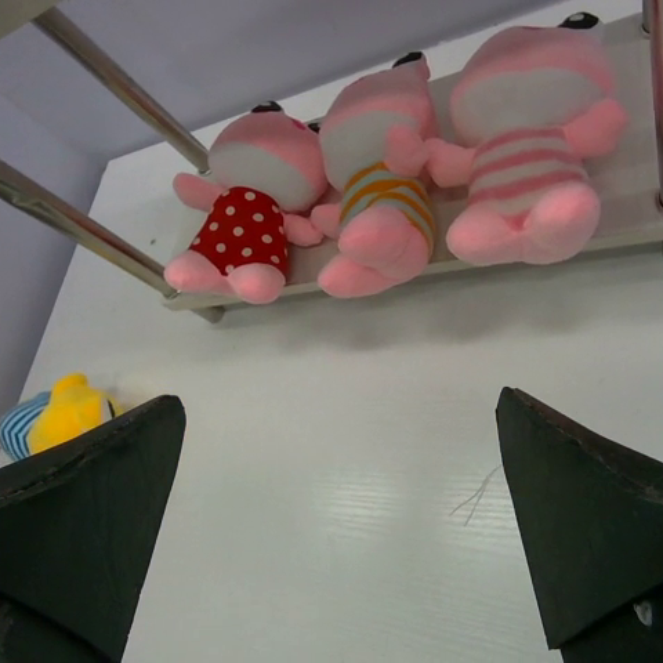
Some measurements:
How far forward, along the gripper's axis, is the red dotted outfit from the tips of the jaws in m? 0.273 metres along the approach axis.
Work out how far left or right the red dotted outfit is from the claw. Use m. 0.088 metres to the left or so.
